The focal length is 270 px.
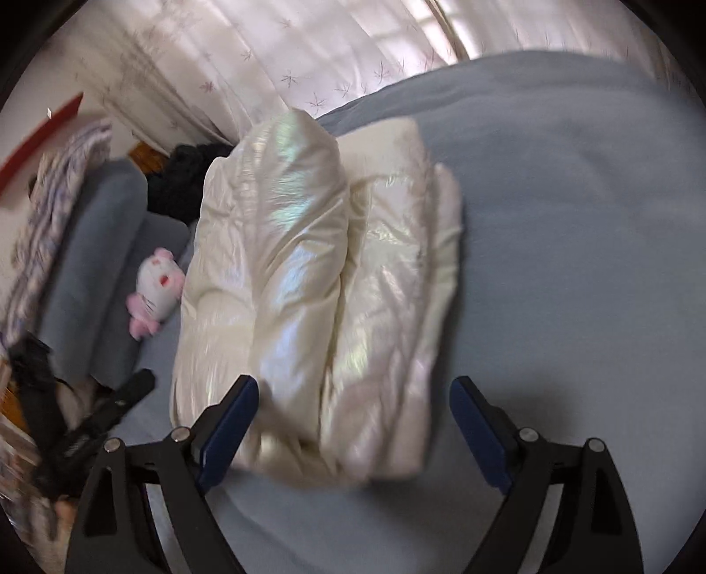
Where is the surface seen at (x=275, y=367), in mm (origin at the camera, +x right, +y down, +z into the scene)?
(-33, 25, 107)

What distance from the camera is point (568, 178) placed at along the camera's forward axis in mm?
138

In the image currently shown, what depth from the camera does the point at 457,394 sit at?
9.8 cm

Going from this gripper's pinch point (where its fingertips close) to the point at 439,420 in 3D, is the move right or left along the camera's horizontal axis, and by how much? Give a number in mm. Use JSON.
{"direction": "right", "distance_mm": 41}

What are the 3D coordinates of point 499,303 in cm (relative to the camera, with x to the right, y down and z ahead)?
(8.0, -0.1, 13.4)

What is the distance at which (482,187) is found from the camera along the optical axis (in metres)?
0.18

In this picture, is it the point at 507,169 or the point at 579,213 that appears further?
the point at 507,169

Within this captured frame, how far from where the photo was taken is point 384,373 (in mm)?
108

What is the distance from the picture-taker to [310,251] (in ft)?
0.38

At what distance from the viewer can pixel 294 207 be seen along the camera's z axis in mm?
121

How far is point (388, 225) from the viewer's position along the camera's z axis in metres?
0.13

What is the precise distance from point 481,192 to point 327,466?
0.20m

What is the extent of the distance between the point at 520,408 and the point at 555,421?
0.064ft

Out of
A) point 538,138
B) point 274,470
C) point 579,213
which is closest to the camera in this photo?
point 274,470

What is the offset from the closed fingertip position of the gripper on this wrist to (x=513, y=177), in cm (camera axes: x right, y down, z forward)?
(12.2, -13.5, 3.7)

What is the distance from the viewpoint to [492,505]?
83 millimetres

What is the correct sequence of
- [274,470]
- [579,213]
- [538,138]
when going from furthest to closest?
[538,138]
[579,213]
[274,470]

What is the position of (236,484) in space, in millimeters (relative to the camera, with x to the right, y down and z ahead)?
(-88, 134, 157)

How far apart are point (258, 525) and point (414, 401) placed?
0.14m

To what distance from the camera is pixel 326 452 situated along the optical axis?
0.333ft

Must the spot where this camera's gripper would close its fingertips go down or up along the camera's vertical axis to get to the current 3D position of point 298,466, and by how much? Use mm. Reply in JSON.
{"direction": "down", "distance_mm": 33}

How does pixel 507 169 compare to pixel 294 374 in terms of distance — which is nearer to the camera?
pixel 294 374

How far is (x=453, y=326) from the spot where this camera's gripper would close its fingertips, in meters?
0.06

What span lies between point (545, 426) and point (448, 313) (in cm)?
8.2

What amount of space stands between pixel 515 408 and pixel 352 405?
0.08 meters

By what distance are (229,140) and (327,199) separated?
1.23 metres
